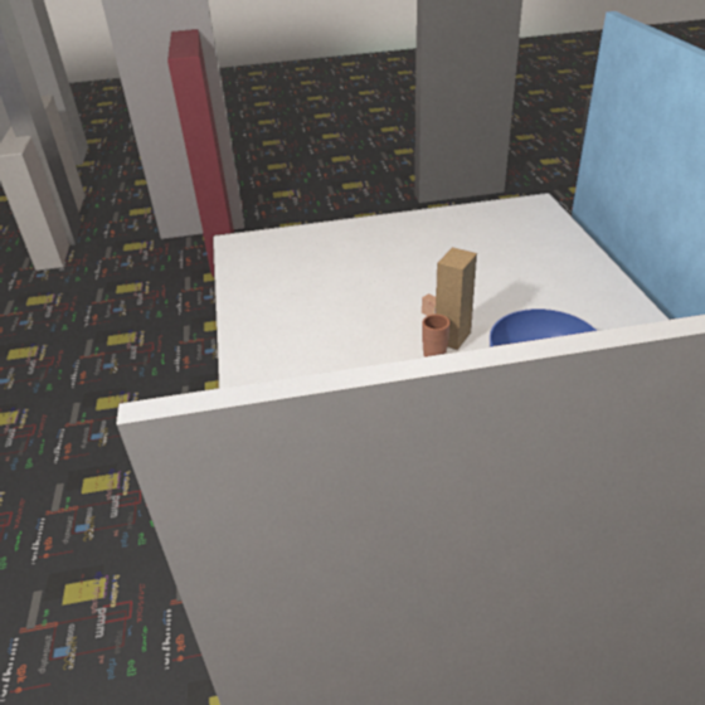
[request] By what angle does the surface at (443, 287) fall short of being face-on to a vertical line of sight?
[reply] Approximately 90 deg
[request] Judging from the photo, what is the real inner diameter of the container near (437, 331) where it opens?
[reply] Approximately 40 mm
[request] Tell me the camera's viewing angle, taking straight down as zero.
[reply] Approximately 52 deg
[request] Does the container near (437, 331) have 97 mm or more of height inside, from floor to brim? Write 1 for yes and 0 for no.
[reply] 0
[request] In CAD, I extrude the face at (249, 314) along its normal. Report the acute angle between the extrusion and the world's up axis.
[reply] Approximately 0 deg
